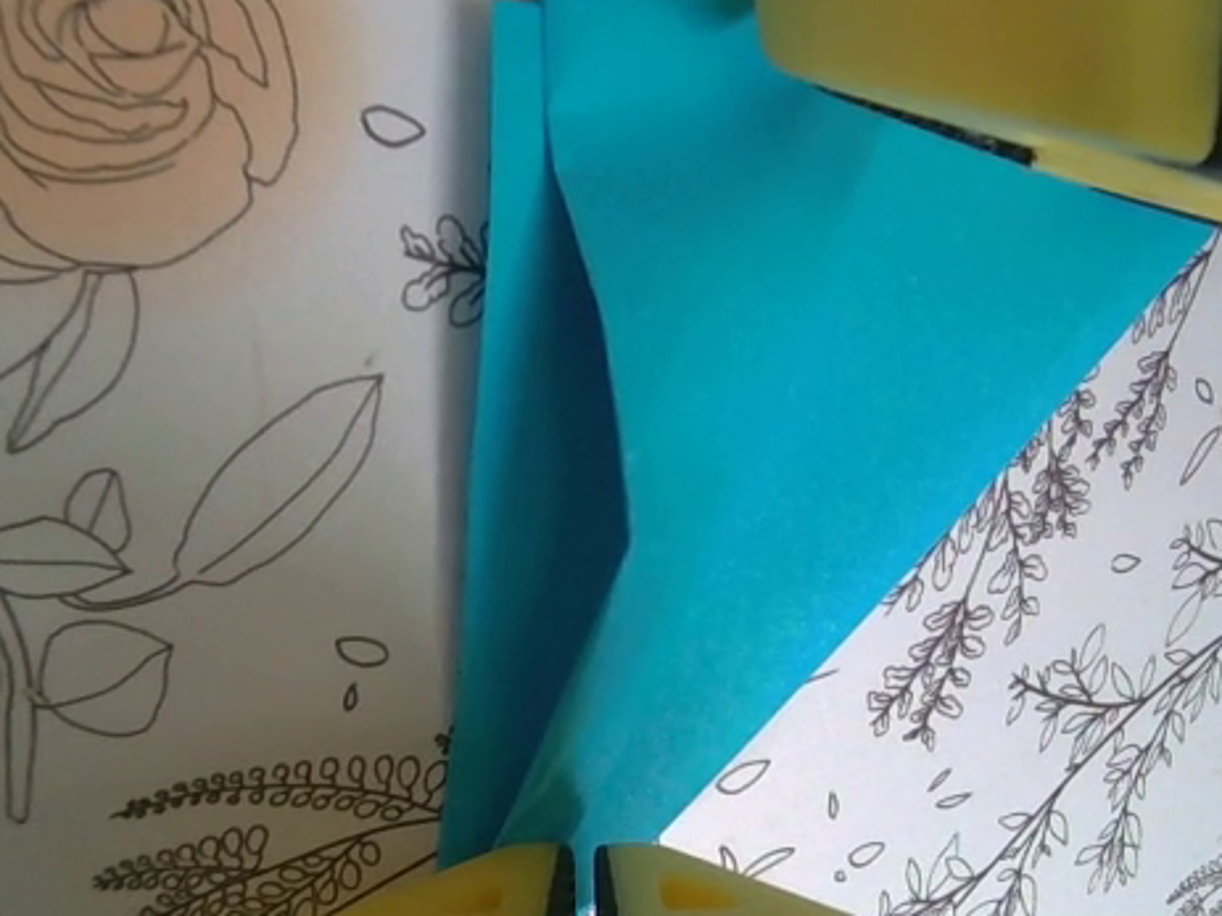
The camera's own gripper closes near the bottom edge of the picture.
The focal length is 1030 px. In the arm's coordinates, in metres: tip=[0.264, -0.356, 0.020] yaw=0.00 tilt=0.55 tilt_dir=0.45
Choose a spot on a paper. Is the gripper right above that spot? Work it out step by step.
Paper: at (816, 405)
Going straight down, the gripper lands at: (559, 863)
Offset right in the image: about 0.027 m
Offset up in the image: about 0.042 m
Image right, in the arm's axes = (cos(yaw), sin(yaw)) = (cos(0.00), sin(0.00)) = (1.000, 0.000)
Image up, in the arm's axes = (-sin(yaw), cos(yaw)) = (0.000, 1.000)
Move = offset right * image right + offset up * image up = 0.027 * (1.000, 0.000) + 0.042 * (0.000, 1.000) = (0.027, 0.042) m
Target = tip + move = (0.264, -0.356) + (0.027, 0.042) = (0.291, -0.314) m
Length of the move = sqrt(0.027^2 + 0.042^2) = 0.050 m
Lined up (within 0.02 m)? 0.050 >= 0.02, so no
